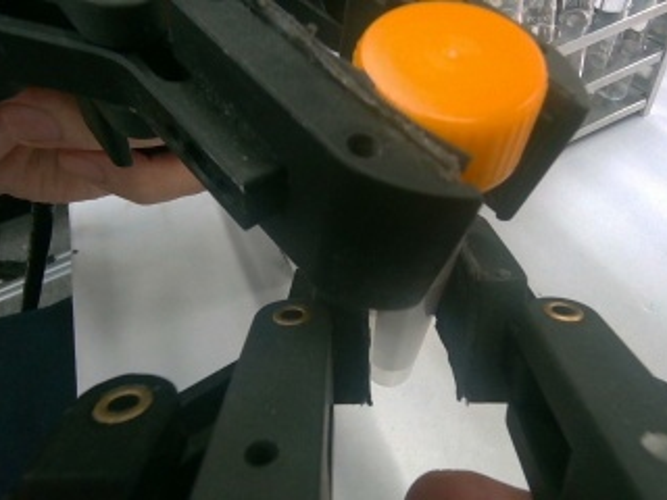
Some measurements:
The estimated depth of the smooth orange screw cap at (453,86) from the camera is 6 cm.
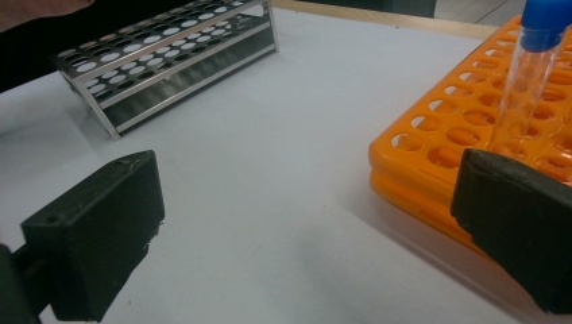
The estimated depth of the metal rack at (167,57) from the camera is 34 cm.
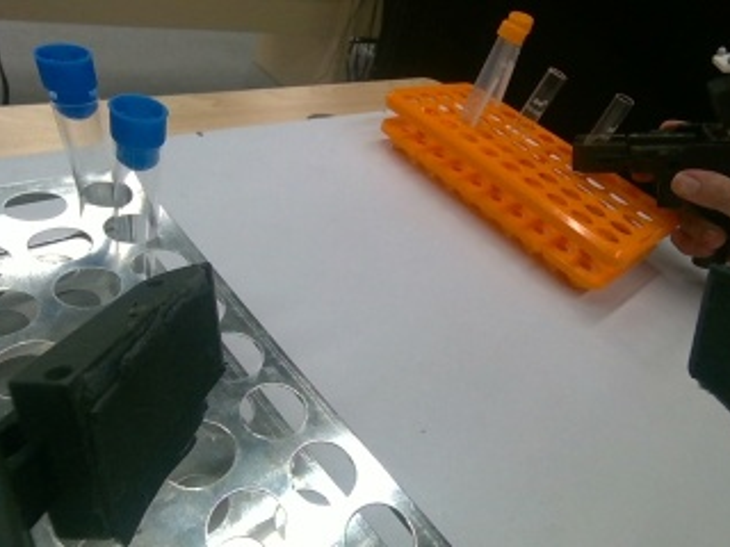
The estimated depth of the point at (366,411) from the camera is 24 cm.
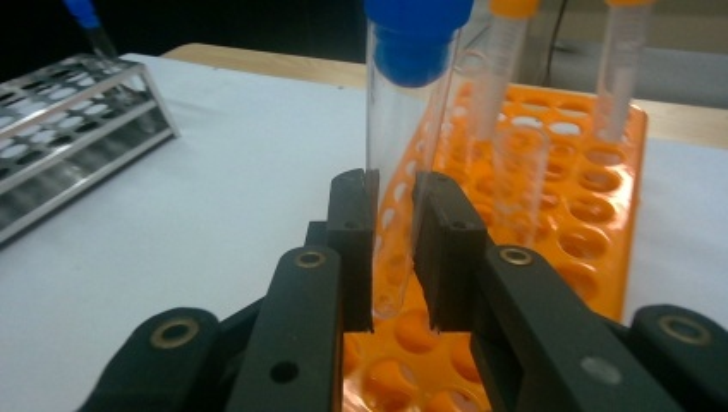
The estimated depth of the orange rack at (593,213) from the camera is 17 cm.
